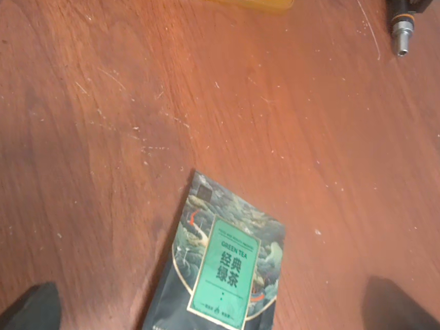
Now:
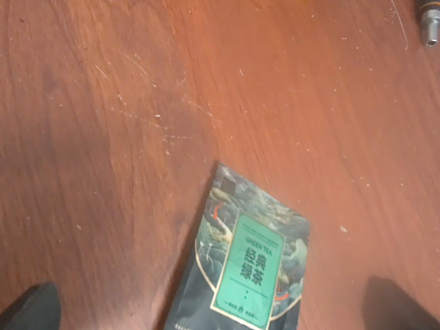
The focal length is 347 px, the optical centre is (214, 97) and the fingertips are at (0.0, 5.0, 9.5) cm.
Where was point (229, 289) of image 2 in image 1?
[205, 291]
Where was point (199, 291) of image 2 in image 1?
[176, 293]
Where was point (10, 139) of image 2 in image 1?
out of view
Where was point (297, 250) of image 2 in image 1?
[272, 253]
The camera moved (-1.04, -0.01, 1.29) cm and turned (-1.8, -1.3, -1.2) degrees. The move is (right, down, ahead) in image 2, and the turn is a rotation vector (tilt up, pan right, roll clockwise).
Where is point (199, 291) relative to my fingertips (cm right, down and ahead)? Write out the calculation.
In image 1: (176, 293)
Lens distortion: small
Corrected for the turn = (176, 293) rotated by (1.8, 1.3, 1.2) degrees = (181, 278)
Disparity in x = 181 - 199 = -18 px
Pixels from centre = 181 - 214 = -33 px
Depth = (focal length * move right - pixels from centre * move ahead) / disparity = (347 * (-1.04) - (-33) * 1.29) / (-18) = (-360.88 - (-42.57)) / (-18) = -318.31 / (-18) = 17.7 cm
Right of the camera: about -0.7 cm
Down from the camera: about 9.2 cm
Offset = (right, down, depth) - fingertips = (-0.7, 9.2, 17.7) - (0.0, 5.0, 9.5) = (-0.7, 4.2, 8.2) cm
Between the fingers? no
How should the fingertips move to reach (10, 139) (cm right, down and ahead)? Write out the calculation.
In image 1: out of view, so can't triangulate
Estimated depth: about 15.9 cm
Right of the camera = (x - centre x) * depth / focal length = (10 - 214) * 15.9 / 347 = -9.3 cm
Down from the camera = (y - centre y) * depth / focal length = (139 - 97) * 15.9 / 347 = 1.9 cm
Offset = (right, down, depth) - fingertips = (-9.3, 1.9, 15.9) - (0.0, 5.0, 9.5) = (-9.3, -3.1, 6.4) cm
Between the fingers? no
